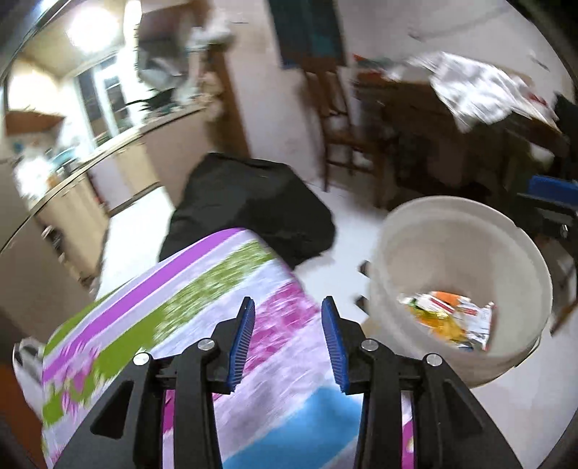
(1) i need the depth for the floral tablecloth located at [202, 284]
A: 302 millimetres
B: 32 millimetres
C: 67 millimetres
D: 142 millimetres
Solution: A: 302 millimetres
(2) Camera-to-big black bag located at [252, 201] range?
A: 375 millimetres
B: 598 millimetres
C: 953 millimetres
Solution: C: 953 millimetres
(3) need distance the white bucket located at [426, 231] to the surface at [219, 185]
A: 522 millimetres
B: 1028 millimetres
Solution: B: 1028 millimetres
